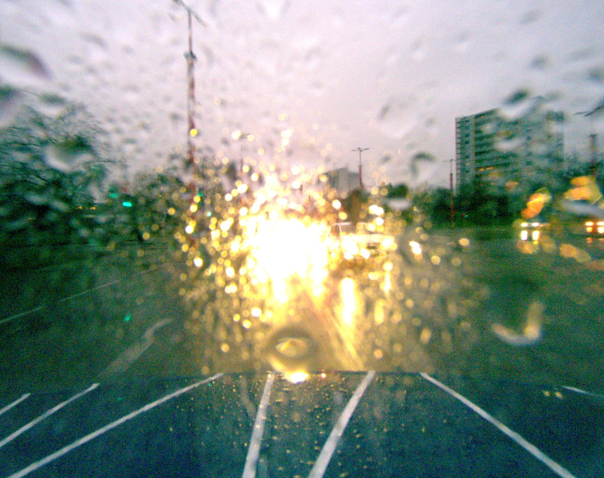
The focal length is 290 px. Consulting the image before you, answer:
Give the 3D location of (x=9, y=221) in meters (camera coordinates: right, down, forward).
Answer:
(-36.06, -2.14, 32.76)

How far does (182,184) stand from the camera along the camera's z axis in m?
51.6

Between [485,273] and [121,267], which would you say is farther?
[121,267]

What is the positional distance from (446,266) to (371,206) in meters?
61.3

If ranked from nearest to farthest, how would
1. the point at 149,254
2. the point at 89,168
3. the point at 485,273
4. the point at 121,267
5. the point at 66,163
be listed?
the point at 485,273, the point at 121,267, the point at 149,254, the point at 89,168, the point at 66,163

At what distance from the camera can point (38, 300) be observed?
608cm

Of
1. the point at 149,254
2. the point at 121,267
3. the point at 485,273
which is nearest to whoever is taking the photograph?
the point at 485,273

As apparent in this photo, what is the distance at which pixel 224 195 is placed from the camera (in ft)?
151

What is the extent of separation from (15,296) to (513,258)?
16.5 meters

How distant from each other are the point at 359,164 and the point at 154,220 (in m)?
32.0

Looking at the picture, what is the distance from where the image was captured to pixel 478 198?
248 feet

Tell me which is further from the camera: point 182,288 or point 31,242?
point 31,242

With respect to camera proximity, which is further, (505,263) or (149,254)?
(149,254)

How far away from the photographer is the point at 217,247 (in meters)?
19.4

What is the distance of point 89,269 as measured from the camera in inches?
417

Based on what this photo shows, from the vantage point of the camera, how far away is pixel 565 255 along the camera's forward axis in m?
13.2

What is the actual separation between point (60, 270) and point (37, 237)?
27.3 metres

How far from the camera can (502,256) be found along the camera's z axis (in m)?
13.1

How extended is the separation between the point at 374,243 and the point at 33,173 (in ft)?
103

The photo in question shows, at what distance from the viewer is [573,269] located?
10153 mm

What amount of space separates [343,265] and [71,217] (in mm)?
40068

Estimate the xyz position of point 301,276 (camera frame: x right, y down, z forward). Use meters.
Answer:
(-0.07, 1.13, 9.12)

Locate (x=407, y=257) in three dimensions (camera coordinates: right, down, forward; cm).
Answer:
(454, 76, 1351)
